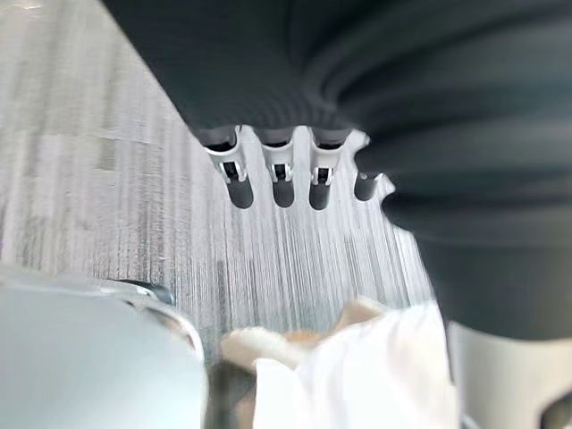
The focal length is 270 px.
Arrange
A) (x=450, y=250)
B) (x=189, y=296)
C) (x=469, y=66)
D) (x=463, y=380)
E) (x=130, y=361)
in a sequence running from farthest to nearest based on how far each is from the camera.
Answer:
(x=189, y=296), (x=130, y=361), (x=463, y=380), (x=450, y=250), (x=469, y=66)

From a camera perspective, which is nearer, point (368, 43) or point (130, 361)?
point (368, 43)

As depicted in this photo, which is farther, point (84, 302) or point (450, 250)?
point (84, 302)

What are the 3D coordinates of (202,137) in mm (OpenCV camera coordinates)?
(-37, -35, 109)

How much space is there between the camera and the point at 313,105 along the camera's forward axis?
2.97 inches

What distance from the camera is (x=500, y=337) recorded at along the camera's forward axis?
0.066 m

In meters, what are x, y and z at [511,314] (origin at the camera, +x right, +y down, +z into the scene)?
(0.049, 0.020, 0.060)

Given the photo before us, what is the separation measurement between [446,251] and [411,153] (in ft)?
0.088

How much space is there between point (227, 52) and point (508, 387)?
0.394ft

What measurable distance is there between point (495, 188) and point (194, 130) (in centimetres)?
9.5

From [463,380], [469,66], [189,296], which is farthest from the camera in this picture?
[189,296]

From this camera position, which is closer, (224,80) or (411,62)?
(411,62)

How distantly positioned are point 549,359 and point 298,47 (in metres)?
0.101

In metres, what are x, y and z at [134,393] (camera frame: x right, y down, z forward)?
(-0.071, 0.077, 0.122)

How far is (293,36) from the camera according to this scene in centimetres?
5.4

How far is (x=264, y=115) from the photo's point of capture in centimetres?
8.3

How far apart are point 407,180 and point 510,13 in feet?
0.101

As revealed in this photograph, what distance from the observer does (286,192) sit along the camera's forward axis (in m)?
0.171

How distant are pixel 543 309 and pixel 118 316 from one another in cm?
17.2

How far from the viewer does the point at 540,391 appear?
77 mm

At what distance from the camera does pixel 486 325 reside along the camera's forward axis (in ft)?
0.216

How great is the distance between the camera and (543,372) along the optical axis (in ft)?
0.242

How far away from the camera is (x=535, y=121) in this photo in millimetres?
43
